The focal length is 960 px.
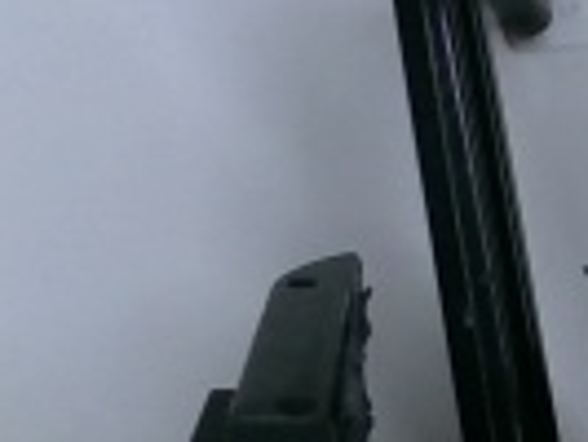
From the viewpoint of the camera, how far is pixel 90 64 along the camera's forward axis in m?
0.14

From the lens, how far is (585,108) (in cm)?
14.0

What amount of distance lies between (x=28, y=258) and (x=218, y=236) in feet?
0.09

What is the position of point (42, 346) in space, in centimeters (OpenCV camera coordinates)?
(-3.5, 1.8, 14.1)

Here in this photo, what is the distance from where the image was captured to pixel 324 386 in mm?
75

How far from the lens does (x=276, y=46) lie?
0.471 feet

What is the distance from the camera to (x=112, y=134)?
144 mm

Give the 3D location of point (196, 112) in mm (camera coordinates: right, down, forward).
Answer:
(-14, -16, 143)

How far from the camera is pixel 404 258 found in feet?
0.46

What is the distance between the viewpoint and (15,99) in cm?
14.5

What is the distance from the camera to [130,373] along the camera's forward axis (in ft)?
0.43

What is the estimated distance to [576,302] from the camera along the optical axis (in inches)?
5.00

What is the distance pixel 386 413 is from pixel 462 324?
0.147 feet

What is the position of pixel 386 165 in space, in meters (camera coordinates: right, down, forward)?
(0.014, -0.008, 0.141)

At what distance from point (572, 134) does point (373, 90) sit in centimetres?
3.0

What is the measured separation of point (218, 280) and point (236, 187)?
0.048 feet

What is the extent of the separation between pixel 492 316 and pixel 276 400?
29 mm
